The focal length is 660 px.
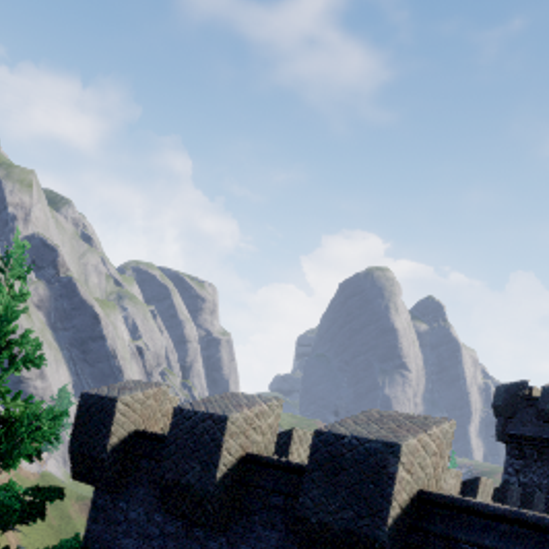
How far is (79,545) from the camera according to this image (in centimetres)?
1106

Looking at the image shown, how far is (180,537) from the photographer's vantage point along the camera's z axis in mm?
10468

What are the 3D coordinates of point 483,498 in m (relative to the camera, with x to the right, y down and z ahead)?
(8.87, 9.76, 28.47)

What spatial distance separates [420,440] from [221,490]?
325 centimetres

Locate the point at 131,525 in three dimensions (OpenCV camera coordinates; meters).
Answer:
(-2.64, 4.64, 11.37)

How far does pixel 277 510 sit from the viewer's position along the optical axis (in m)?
9.42

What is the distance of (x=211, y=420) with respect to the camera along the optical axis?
10.2 metres

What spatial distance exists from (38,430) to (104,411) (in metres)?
1.35

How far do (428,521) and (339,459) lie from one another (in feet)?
4.27

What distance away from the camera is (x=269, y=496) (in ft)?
31.5

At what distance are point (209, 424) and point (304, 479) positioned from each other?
2.11 metres

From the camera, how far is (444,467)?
873 cm

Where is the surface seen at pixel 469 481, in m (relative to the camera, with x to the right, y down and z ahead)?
(8.23, 9.03, 28.45)

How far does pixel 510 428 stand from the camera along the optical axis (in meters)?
37.1

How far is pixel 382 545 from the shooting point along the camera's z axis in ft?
25.3

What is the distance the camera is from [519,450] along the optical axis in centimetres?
3670
